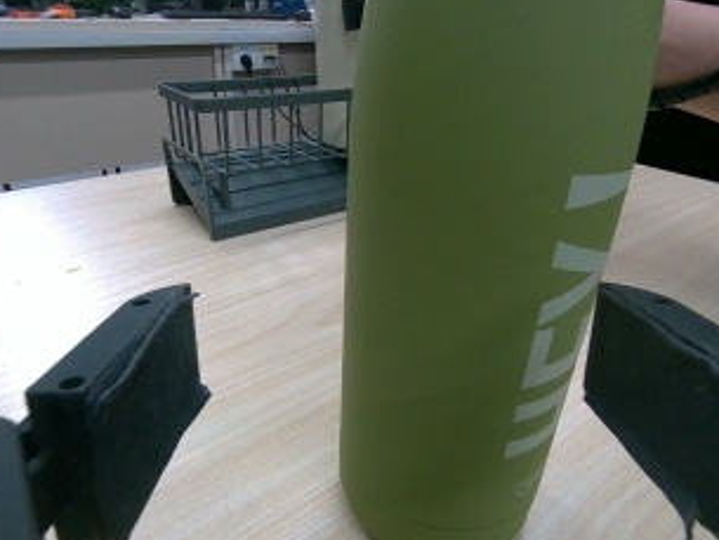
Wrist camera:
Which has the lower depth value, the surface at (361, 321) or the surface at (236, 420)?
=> The surface at (361, 321).
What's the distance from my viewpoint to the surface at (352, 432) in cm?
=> 15.7 centimetres.
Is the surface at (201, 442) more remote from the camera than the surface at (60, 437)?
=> Yes.
